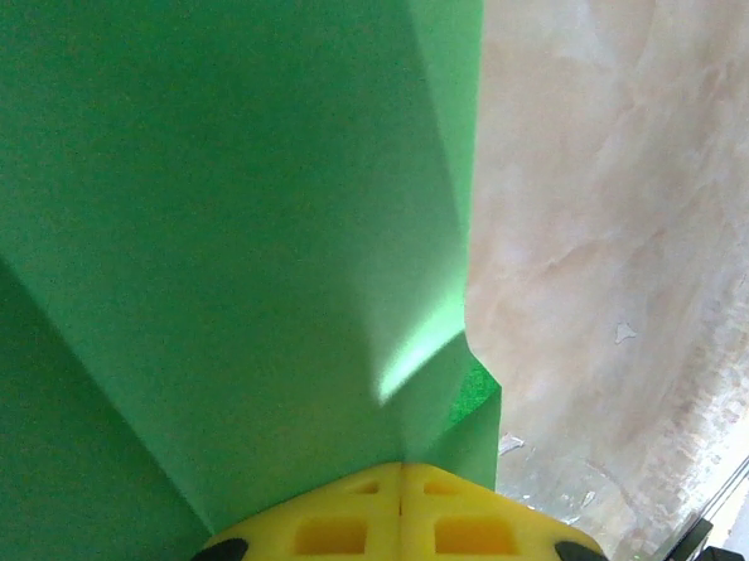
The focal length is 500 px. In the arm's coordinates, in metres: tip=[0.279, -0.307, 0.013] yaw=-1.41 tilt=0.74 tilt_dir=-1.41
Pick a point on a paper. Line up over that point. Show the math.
Paper: pixel (228, 252)
Going straight down, the gripper lands at: (399, 487)
Gap right in the image ≈ -0.026 m
Gap up in the image ≈ 0.054 m
Image right, in the arm's axes = (cos(yaw), sin(yaw)) = (cos(-1.41), sin(-1.41)) = (0.160, -0.987)
Image up, in the arm's axes = (-sin(yaw), cos(yaw)) = (0.987, 0.160)
Move = gap right × image right + gap up × image up = -0.026 × (0.160, -0.987) + 0.054 × (0.987, 0.160) = (0.049, 0.034) m
Goal = tip + move = (0.279, -0.307) + (0.049, 0.034) = (0.328, -0.273) m
Length of the move = √(0.049² + 0.034²) = 0.060 m
Already lined up (within 0.02 m)? 0.060 ≥ 0.02, so no
